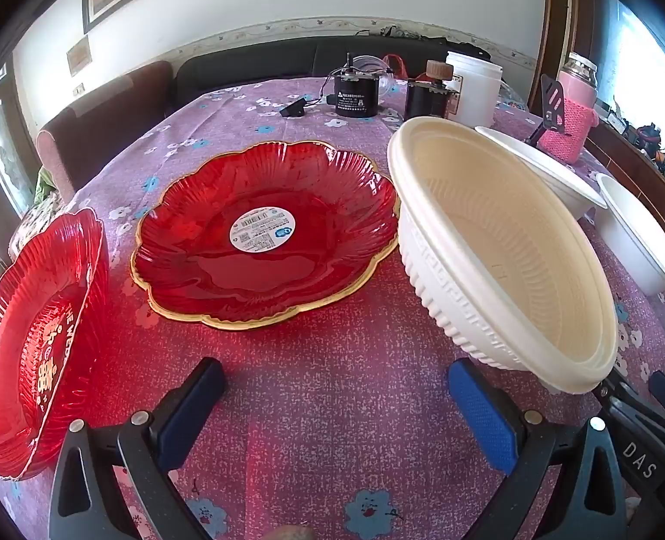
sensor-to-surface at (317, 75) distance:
42 inches
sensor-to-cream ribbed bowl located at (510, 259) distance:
5 inches
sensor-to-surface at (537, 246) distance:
5 inches
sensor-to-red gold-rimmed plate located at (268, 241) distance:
6 inches
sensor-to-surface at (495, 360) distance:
3 inches
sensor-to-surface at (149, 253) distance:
5 inches
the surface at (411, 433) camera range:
4 inches
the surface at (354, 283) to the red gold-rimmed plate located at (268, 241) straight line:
3 inches
